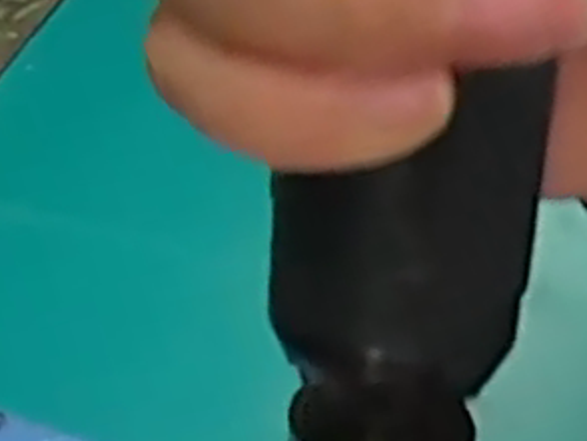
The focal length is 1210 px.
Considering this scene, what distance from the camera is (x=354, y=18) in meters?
0.123

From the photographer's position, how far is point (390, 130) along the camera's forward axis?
0.428 feet

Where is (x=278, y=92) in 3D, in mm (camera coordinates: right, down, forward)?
(-2, -14, 131)

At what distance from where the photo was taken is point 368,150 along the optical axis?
132 mm

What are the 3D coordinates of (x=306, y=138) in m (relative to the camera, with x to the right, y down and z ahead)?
(0.001, -0.009, 0.133)

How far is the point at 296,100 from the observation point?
0.130 meters

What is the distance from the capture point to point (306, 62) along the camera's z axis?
0.127m

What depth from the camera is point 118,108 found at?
16.66 inches

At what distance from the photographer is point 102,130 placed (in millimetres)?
418

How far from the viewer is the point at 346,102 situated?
0.129 meters

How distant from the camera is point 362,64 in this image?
0.414ft

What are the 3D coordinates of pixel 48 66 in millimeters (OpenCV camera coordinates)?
(-90, -57, 439)
